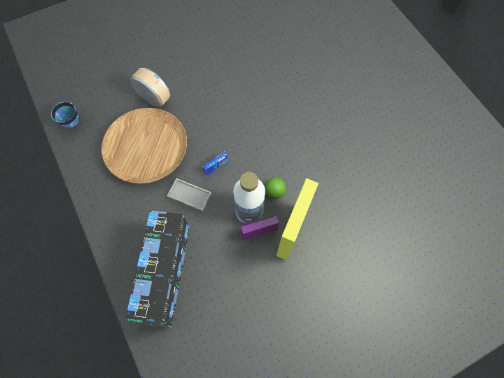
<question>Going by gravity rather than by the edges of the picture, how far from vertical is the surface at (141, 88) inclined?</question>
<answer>0 deg.</answer>
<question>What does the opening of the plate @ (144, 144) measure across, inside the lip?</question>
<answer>0.18 meters.</answer>
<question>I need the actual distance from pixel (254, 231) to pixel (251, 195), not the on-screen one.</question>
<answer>0.10 meters.</answer>
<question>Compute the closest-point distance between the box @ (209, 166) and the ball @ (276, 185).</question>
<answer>0.10 meters.</answer>
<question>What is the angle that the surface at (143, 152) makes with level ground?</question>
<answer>0 deg.</answer>
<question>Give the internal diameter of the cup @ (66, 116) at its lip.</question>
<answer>0.05 meters.</answer>
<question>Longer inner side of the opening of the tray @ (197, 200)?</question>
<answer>0.07 meters.</answer>
